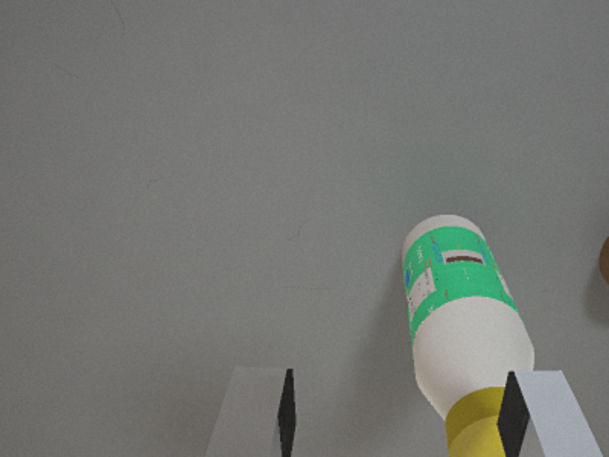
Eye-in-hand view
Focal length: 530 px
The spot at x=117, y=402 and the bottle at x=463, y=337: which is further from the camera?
The spot at x=117, y=402.
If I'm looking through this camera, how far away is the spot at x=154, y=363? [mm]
321 mm.
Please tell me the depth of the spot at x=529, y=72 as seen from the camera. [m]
0.228 m.
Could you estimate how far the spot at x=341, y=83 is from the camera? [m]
0.242 m.
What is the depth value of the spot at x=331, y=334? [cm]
29.8 cm.
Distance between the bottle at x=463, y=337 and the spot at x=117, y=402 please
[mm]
265 mm.
